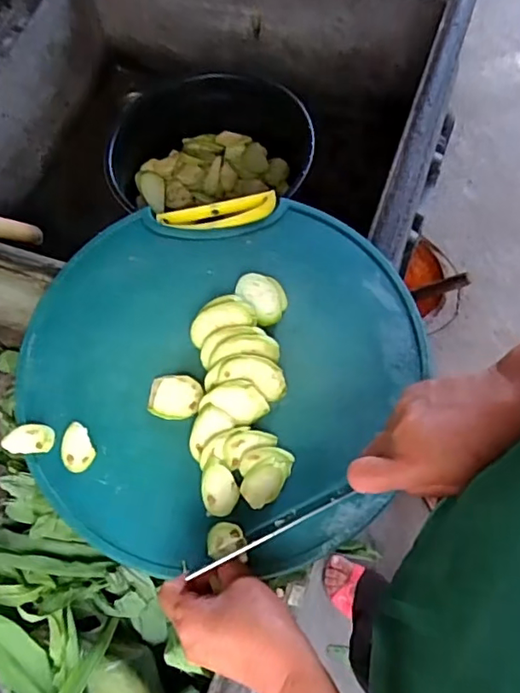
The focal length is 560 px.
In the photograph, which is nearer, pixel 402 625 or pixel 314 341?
pixel 402 625

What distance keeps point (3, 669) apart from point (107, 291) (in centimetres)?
33.5

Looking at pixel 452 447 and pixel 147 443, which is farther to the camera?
pixel 147 443

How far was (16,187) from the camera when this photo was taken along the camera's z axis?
0.747 meters

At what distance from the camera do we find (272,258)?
1.749ft

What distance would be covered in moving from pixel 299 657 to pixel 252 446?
0.162 metres

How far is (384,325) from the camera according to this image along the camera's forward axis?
1.659 feet

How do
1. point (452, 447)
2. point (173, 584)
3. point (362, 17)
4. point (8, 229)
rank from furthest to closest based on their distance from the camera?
point (362, 17)
point (8, 229)
point (173, 584)
point (452, 447)

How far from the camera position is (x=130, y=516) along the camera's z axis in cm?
44.3

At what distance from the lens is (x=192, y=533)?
0.435 metres

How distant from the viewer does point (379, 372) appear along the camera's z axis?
1.599 feet

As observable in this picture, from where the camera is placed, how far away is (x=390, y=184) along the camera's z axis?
59.2 centimetres

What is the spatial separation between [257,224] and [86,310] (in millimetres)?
182

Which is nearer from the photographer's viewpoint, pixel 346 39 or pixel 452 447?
pixel 452 447

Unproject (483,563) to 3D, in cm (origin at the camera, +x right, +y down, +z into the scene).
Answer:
(10.4, 10.2, 26.4)

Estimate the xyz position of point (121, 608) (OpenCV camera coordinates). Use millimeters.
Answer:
(-119, 224, 460)

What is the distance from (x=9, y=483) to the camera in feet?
1.613

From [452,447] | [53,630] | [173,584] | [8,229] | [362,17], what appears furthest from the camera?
[362,17]

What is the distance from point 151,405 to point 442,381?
9.31 inches

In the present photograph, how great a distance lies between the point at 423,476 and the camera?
0.339 m

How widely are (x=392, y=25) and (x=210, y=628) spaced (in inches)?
28.22

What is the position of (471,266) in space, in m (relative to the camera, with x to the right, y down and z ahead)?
(0.535, -0.198, 1.492)

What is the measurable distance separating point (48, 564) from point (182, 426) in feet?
0.562
